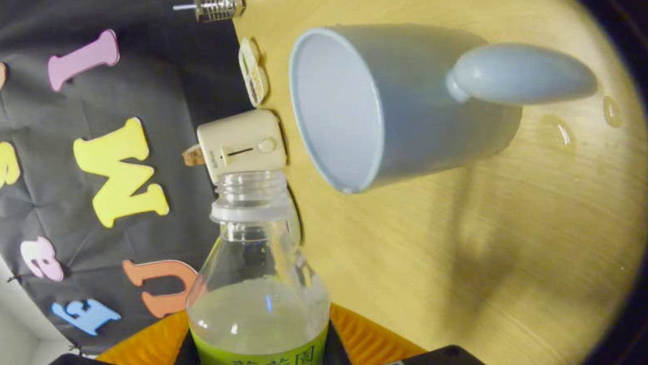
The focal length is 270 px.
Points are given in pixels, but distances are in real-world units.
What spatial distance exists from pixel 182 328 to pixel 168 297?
90.4 centimetres

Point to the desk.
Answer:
(511, 262)

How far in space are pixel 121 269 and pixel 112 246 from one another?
10.7 centimetres

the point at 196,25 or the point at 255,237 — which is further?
the point at 196,25

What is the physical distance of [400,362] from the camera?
0.068m

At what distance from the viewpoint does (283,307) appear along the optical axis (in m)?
0.085

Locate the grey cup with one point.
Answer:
(387, 109)

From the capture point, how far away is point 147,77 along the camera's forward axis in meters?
0.574

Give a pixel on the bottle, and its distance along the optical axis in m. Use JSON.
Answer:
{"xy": [258, 321], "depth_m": 0.080}

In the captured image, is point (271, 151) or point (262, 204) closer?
point (262, 204)

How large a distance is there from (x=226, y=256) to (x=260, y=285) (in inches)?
0.72

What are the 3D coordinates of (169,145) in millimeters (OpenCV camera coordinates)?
(-425, -126, 649)

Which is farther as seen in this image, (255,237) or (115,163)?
(115,163)

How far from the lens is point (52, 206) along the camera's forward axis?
1.764ft

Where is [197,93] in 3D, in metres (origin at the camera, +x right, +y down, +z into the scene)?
(-0.332, -0.286, 0.635)

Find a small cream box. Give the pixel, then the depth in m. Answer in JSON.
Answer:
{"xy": [242, 144], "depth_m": 0.428}

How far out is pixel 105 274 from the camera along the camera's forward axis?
0.649 metres

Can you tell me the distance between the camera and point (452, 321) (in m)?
0.151

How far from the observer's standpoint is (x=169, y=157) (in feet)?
2.156

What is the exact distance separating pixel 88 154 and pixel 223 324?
837 millimetres

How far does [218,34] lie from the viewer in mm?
601
